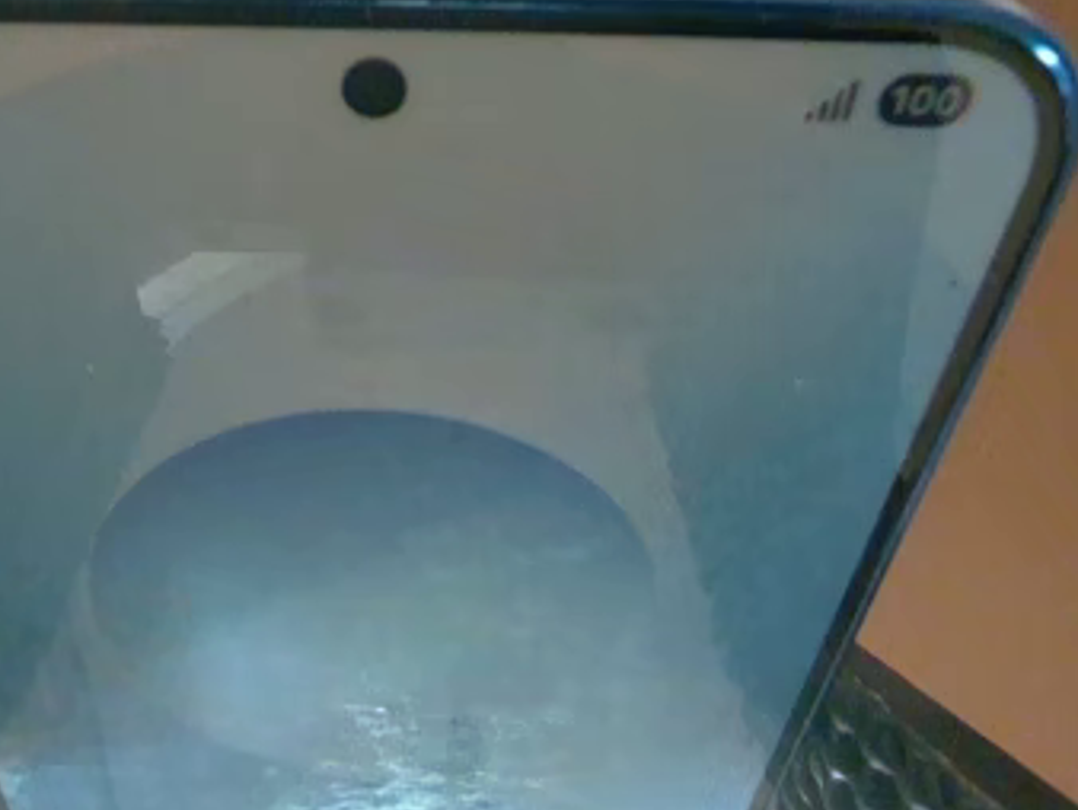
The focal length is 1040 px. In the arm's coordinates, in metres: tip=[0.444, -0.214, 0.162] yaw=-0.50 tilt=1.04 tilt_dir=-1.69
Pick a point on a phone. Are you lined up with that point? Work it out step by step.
Phone: at (384, 301)
Where the gripper would land, going straight down: (388, 686)
Error right in the image ≈ 0.016 m
Error up in the image ≈ 0.036 m
Image right, in the arm's axes = (cos(yaw), sin(yaw)) = (cos(-0.50), sin(-0.50)) = (0.878, -0.479)
Image up, in the arm's axes = (-sin(yaw), cos(yaw)) = (0.479, 0.878)
Move = error right × image right + error up × image up = 0.016 × (0.878, -0.479) + 0.036 × (0.479, 0.878) = (0.031, 0.024) m
New position = tip + move = (0.444, -0.214) + (0.031, 0.024) = (0.475, -0.190) m
Distance to move = √(0.031² + 0.024²) = 0.039 m
Lined up (within 0.02 m)? 0.039 ≥ 0.02, so no
